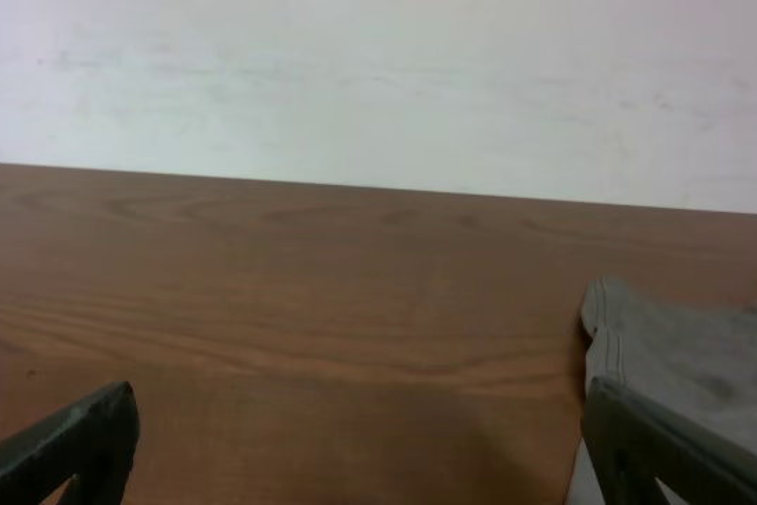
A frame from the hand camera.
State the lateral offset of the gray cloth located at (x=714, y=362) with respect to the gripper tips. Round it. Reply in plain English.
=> The side-to-side move that centers the gripper on the gray cloth is 27cm to the right.
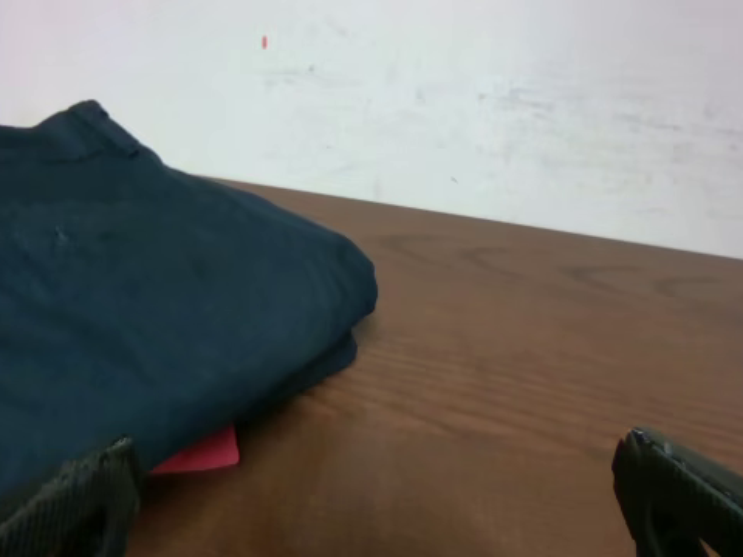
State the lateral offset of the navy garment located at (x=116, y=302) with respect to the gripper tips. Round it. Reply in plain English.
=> The side-to-side move that centers the gripper on the navy garment is 11cm to the left.
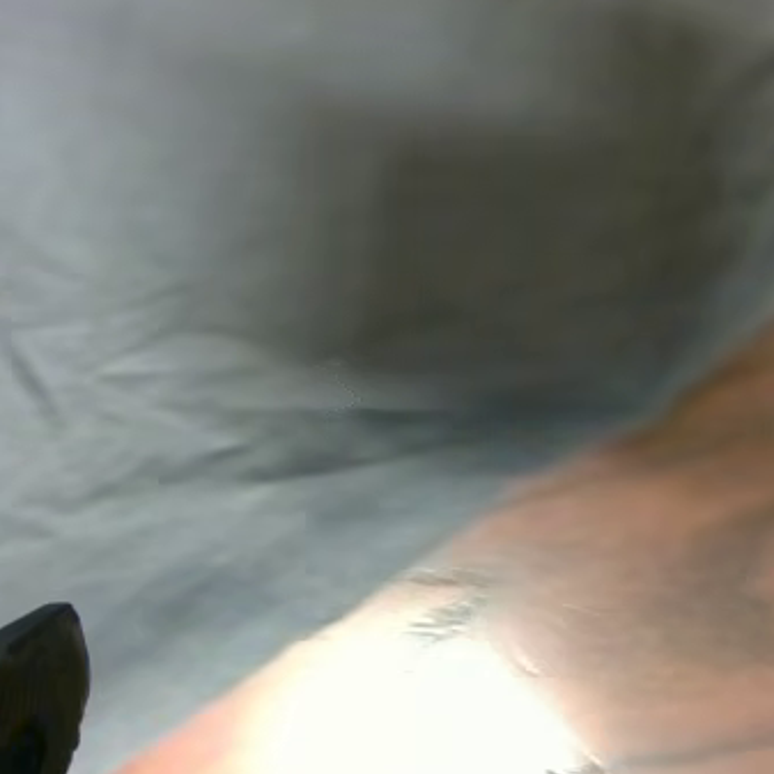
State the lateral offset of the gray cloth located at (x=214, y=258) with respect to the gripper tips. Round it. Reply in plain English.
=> The side-to-side move that centers the gripper on the gray cloth is 6cm to the left.
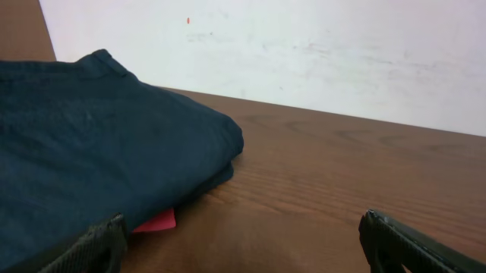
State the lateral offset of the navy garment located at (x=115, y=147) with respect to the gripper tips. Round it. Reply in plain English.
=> The side-to-side move that centers the gripper on the navy garment is 11cm to the left.
